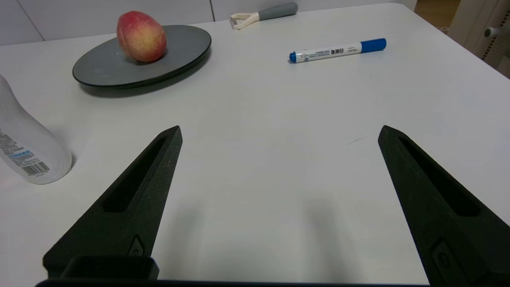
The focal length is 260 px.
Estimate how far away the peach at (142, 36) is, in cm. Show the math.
Physical size ≈ 7.5 cm
Edge pixels: (117, 36), (165, 36)
Size in pixels = 165 - 117 = 48 px
Distance from the camera = focal length × physical size / size in pixels = 260 × 7.5 / 48 = 40.6 cm
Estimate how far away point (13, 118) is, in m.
0.229
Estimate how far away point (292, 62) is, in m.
0.423
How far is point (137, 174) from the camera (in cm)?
10.5
